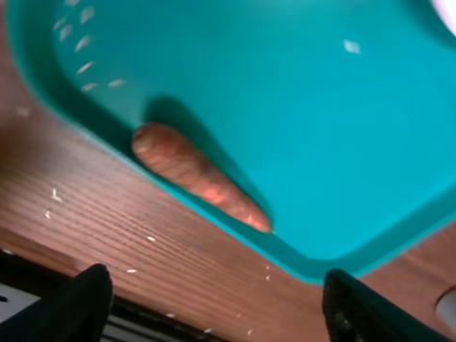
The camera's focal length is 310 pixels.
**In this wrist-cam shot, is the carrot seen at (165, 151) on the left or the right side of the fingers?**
From what I can see, left.

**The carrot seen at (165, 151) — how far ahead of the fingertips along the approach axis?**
8.5 centimetres or so.

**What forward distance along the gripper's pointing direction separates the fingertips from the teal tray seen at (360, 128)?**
Approximately 12.2 centimetres.

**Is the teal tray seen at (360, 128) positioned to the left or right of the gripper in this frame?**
That's right.

